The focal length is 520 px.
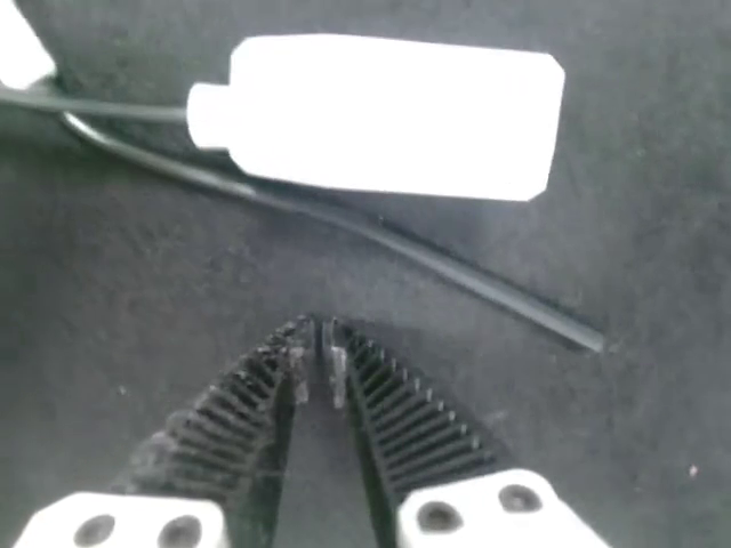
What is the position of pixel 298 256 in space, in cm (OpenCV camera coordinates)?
(-1.3, -0.2, 11.5)

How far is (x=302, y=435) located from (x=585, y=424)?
0.231 ft

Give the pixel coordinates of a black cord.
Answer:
(457,275)

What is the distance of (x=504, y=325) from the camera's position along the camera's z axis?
0.395 feet

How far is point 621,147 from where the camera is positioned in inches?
4.23

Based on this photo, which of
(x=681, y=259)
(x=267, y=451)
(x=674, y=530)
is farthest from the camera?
(x=674, y=530)

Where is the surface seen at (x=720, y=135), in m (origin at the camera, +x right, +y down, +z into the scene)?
(0.074, -0.027, 0.107)

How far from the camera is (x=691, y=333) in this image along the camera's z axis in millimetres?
121

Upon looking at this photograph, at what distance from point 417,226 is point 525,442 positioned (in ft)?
0.207

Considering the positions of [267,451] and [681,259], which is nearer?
[267,451]

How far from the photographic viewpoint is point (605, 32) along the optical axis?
10.0 cm

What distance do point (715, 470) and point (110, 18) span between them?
175 mm

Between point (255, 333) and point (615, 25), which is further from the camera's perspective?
point (255, 333)

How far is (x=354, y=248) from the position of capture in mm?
114

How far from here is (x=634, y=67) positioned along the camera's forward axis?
0.336 ft

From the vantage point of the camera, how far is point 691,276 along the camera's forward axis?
117 mm

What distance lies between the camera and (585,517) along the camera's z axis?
13.9 centimetres

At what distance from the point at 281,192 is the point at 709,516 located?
142mm
